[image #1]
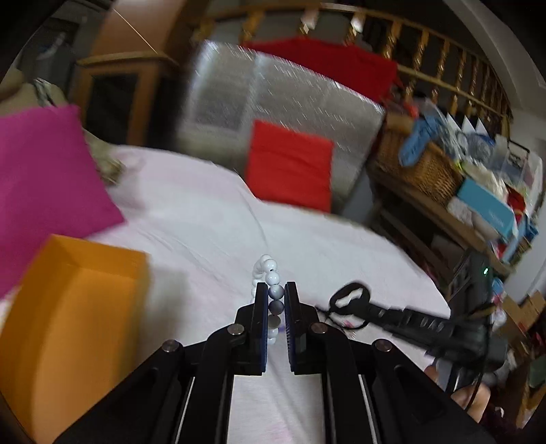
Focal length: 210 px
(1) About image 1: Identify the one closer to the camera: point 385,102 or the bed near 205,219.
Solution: Between the bed near 205,219 and point 385,102, the nearer to the camera turns out to be the bed near 205,219.
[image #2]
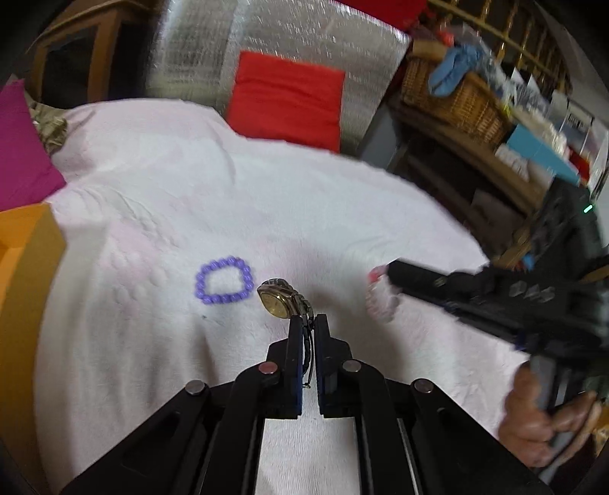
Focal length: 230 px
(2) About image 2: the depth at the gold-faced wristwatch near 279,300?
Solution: From where the picture was taken, the gold-faced wristwatch near 279,300 is about 14 cm away.
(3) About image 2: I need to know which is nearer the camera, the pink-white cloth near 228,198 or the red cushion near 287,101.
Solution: In the depth comparison of the pink-white cloth near 228,198 and the red cushion near 287,101, the closer one is the pink-white cloth.
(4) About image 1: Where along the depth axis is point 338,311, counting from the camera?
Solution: Relative to the camera, point 338,311 sits at a depth of 22 cm.
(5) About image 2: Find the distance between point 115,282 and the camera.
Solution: The scene depth at point 115,282 is 16 cm.
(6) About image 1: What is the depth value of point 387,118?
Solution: The distance from the camera to point 387,118 is 79 cm.
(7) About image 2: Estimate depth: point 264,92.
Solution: The z-distance from the camera to point 264,92 is 59 cm.
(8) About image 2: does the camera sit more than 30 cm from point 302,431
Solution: no
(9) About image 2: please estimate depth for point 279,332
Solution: Point 279,332 sits 19 cm from the camera.
